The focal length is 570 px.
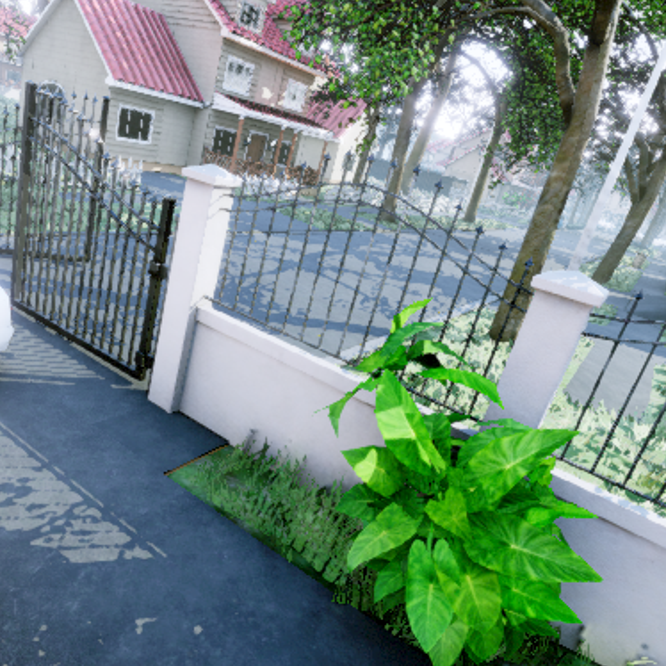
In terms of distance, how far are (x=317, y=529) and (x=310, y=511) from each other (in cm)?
17

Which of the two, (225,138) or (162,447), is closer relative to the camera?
(162,447)

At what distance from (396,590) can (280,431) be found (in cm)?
224

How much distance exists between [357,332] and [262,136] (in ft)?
71.7

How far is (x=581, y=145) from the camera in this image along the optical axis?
11.1 meters

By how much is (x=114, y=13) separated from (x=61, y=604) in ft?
84.1

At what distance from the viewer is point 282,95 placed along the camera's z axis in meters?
29.7

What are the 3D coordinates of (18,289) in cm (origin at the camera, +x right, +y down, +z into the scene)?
(-433, -60, 729)

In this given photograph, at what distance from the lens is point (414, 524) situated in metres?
2.92

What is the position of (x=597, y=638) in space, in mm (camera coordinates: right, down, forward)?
(1864, 2211, 4407)

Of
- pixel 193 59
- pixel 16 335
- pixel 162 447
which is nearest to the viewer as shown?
pixel 162 447

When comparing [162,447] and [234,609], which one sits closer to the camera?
[234,609]

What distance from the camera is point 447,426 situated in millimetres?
3050

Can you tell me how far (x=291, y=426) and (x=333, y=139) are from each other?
4137cm

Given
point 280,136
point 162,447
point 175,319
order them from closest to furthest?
point 162,447
point 175,319
point 280,136

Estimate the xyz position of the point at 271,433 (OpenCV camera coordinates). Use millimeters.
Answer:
(-635, 985, 5528)

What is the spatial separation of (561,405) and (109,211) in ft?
23.4

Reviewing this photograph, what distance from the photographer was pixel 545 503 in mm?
3906

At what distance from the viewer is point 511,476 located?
8.81 ft

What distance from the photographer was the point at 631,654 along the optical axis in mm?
4318

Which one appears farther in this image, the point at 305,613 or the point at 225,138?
the point at 225,138

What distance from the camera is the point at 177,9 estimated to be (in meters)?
25.5

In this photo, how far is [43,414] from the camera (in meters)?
5.27
